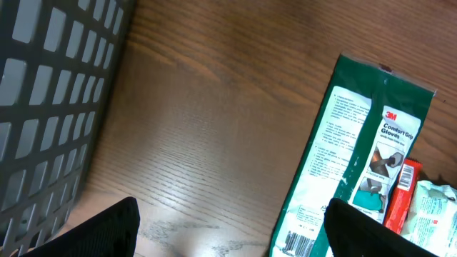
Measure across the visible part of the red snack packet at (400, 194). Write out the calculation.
Real size ≈ 2.2 cm
Endpoints: (394, 193), (411, 198)
Size in the image = sqrt((411 - 394)^2 + (198 - 193)^2) = 18 px
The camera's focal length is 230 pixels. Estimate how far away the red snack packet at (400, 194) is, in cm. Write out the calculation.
Depth = focal length * real size / size in the image = 230 * 2.2 / 18 = 28.1 cm
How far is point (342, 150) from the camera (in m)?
0.292
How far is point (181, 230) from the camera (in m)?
0.309
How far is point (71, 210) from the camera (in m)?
0.298
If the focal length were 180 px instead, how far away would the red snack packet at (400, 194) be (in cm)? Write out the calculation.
Depth = focal length * real size / size in the image = 180 * 2.2 / 18 = 22.0 cm
